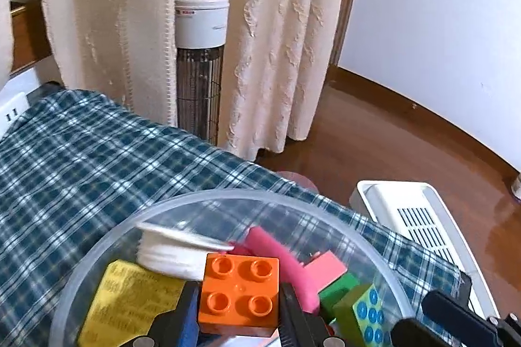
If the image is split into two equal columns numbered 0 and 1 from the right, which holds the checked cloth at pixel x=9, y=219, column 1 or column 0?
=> column 1
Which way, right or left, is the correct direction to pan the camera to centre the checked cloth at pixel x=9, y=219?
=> left
